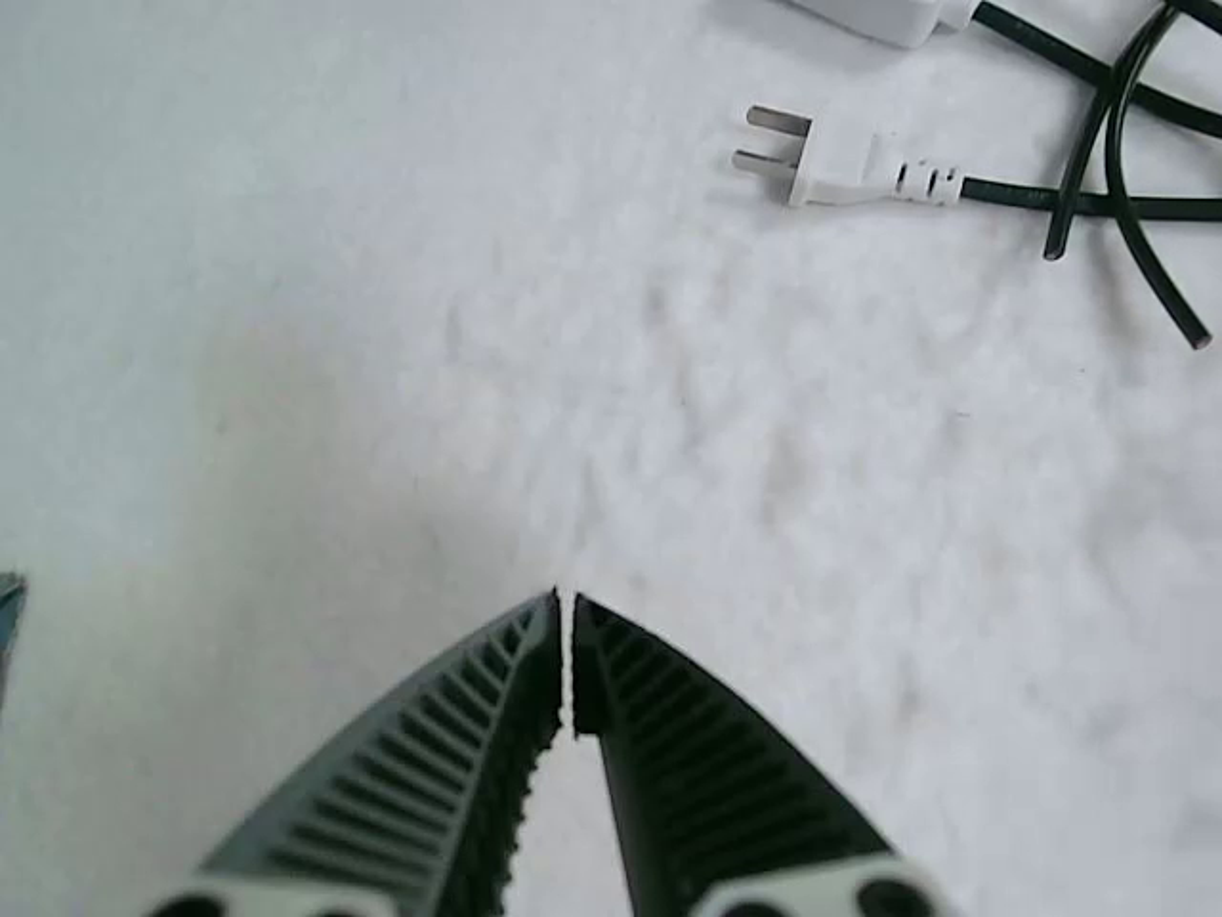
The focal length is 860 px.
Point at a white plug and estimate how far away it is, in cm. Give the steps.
Location: (833, 163)
Endpoints: (738, 152), (962, 176)
Span in the image = √((962 − 738)² + (176 − 152)²) = 225 px
Actual span ≈ 5.2 cm
Distance from the camera = focal length × actual span / span in the image = 860 × 5.2 / 225 = 19.9 cm
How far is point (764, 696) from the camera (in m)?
0.18
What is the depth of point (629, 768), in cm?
9.5
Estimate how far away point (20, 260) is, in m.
0.24
